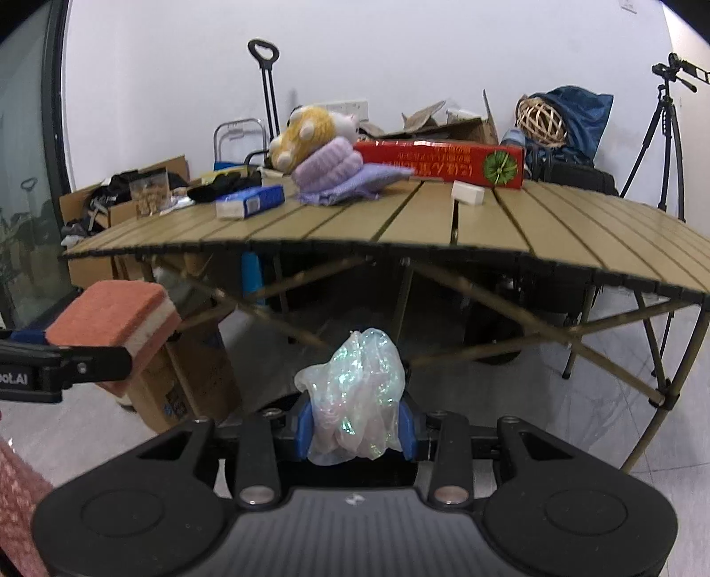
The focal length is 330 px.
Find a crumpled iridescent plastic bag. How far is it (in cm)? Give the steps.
Location: (355, 394)
Edges: (309, 400), (403, 393)
Size in the image = sqrt((403 - 309)**2 + (400 - 393)**2) = 94 px
Real size ~ 3.7 cm
Distance from the camera = focal length * real size / size in the image = 330 * 3.7 / 94 = 13.0 cm
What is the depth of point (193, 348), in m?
0.626
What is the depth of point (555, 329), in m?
0.306
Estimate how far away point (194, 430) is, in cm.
7.9
